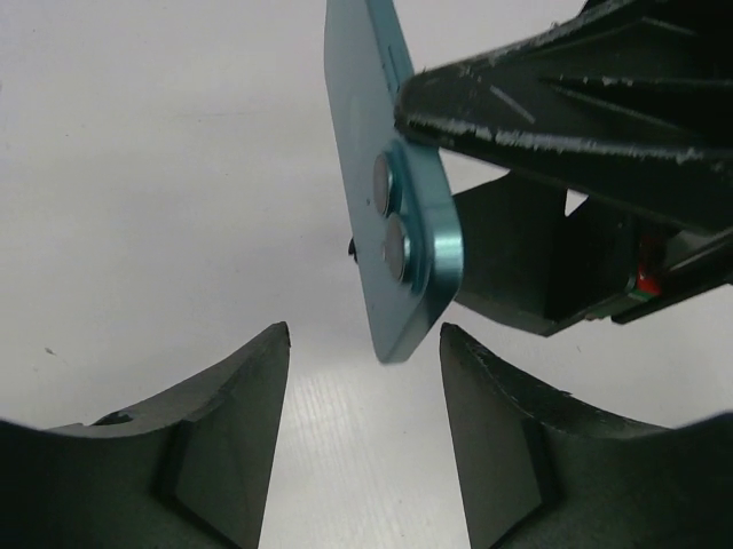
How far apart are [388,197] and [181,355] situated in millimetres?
269

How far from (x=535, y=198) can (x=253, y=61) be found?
331 mm

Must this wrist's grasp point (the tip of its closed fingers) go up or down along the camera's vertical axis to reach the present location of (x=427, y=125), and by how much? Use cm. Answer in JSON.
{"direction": "up", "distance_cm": 5.0}

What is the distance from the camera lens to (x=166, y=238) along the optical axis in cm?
34.0

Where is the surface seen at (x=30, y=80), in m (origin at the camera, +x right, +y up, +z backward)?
(-0.259, 0.154, -0.340)

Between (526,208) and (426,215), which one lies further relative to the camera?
(526,208)

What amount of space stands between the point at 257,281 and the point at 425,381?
0.527 ft

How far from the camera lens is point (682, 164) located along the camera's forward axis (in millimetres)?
89

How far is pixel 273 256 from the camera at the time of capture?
36.4 cm

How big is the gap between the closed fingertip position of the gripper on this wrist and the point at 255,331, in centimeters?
21.2

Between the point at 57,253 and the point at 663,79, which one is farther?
the point at 57,253

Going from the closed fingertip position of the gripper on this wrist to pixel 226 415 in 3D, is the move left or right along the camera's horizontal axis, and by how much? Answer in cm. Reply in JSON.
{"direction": "left", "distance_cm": 2.6}

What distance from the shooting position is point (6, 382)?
284 mm

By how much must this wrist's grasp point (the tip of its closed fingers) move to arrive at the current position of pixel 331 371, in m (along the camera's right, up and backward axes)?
(-0.028, -0.053, -0.204)

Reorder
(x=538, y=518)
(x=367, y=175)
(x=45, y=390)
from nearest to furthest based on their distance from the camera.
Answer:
1. (x=538, y=518)
2. (x=367, y=175)
3. (x=45, y=390)

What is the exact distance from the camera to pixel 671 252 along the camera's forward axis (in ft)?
0.44

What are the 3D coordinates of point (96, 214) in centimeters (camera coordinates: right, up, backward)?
(-20.1, 5.0, -32.9)

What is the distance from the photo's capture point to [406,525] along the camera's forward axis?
1.116ft

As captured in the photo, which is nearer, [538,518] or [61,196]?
[538,518]

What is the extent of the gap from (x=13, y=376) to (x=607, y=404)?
19.14 inches

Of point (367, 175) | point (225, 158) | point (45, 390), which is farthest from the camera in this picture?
point (225, 158)

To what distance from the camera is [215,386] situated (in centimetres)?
9.2

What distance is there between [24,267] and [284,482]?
23.4cm

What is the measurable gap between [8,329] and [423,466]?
12.19 inches

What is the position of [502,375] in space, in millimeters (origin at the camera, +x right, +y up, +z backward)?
(29, -20, -98)

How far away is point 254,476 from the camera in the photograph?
0.11 m

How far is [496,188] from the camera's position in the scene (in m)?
0.18
